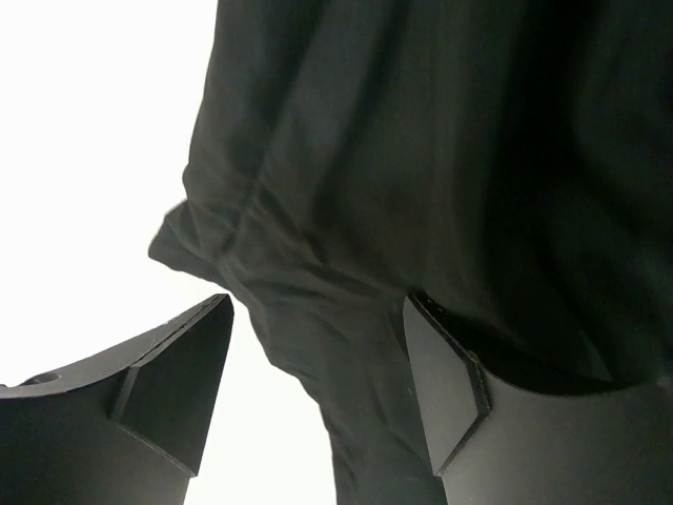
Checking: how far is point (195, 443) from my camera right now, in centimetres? About 11 cm.
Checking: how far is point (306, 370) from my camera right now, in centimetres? About 22 cm.
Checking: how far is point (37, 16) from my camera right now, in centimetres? About 21 cm.
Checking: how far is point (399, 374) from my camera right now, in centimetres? About 18 cm.
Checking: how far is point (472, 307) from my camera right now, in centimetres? About 12 cm.
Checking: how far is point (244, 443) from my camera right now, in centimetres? About 28 cm.
